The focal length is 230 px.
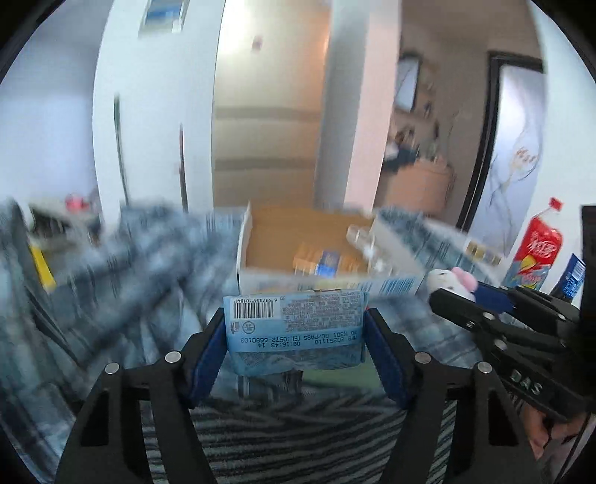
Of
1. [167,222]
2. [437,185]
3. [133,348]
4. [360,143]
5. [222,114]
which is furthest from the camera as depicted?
[437,185]

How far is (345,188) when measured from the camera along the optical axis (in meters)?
1.339

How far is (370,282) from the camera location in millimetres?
259

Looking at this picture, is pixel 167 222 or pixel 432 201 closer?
pixel 167 222

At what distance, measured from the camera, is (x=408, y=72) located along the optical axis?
1387 millimetres

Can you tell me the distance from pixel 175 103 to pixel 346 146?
1.124 m

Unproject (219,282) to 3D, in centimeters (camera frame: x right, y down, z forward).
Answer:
(-9.9, 4.0, 27.4)

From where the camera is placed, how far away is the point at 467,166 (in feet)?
4.863

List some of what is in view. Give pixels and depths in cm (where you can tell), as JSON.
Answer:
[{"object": "light blue tissue pack", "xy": [294, 329], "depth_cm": 10.0}, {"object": "red bottle", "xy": [532, 249]}, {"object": "plush", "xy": [451, 285], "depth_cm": 13.8}, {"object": "cardboard box", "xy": [317, 282], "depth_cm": 25.0}]

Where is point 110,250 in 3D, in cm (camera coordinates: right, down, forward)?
(-24.7, -0.1, 22.7)

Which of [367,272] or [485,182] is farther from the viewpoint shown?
[485,182]

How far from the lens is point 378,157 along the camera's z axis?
49.71 inches

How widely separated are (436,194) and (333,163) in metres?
0.906

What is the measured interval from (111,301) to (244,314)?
0.214m

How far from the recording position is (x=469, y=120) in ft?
4.355

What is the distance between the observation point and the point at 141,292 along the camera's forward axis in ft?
0.675

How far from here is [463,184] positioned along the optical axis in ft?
5.133

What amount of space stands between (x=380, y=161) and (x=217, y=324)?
144.5 cm
